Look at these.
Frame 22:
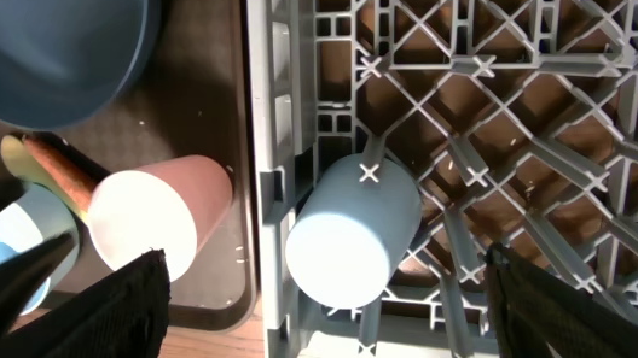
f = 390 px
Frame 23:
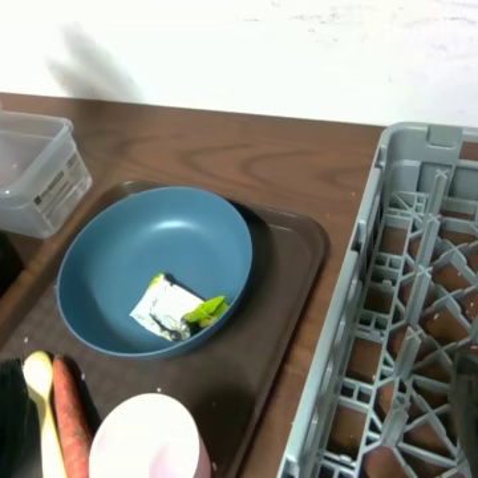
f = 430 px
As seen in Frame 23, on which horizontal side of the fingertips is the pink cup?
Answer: Left
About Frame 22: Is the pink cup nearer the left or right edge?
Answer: Left
